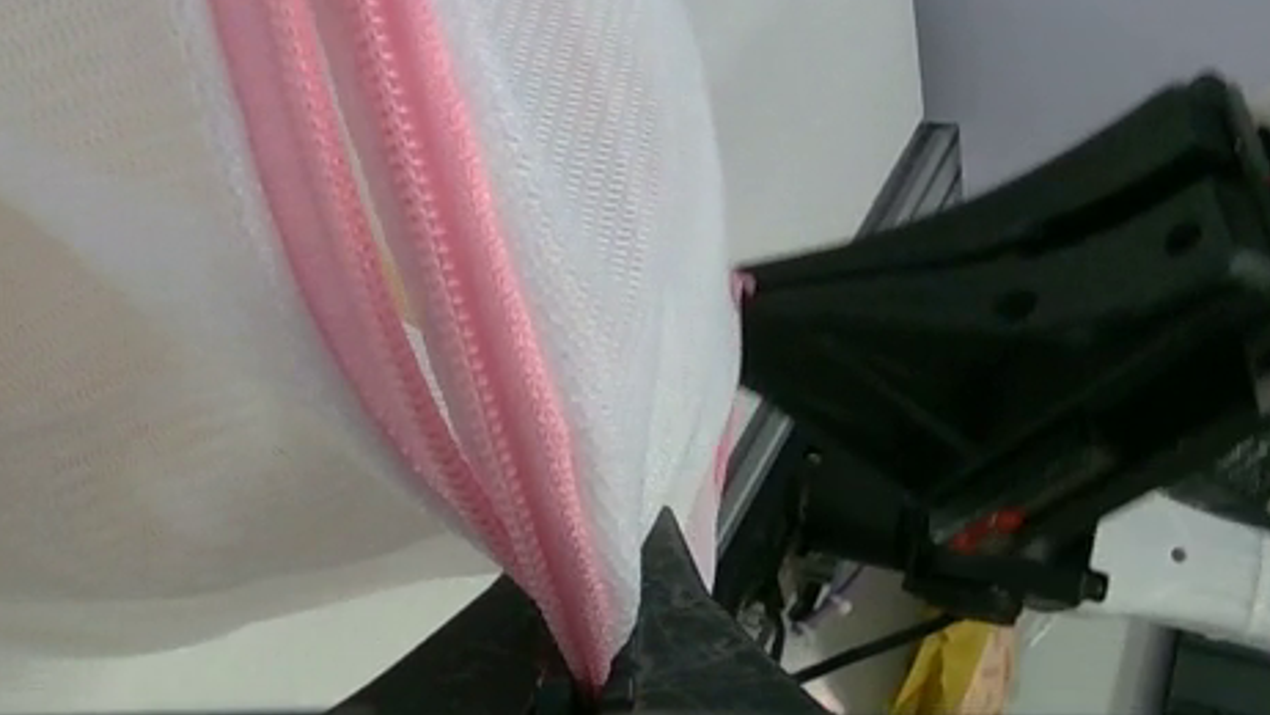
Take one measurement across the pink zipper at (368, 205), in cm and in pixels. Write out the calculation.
True span ≈ 2.2 cm
Edges: (282, 232), (485, 171)
Span in pixels = √((485 − 282)² + (232 − 171)²) = 212 px
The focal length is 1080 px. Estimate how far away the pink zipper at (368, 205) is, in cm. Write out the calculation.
Depth = focal length × true span ÷ span in pixels = 1080 × 2.2 ÷ 212 = 11.2 cm
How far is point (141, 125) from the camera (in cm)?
21.6
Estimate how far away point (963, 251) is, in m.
0.231
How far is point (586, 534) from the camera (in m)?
0.106
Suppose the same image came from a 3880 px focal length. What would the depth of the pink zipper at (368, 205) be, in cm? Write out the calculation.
Depth = focal length × true span ÷ span in pixels = 3880 × 2.2 ÷ 212 = 40.3 cm
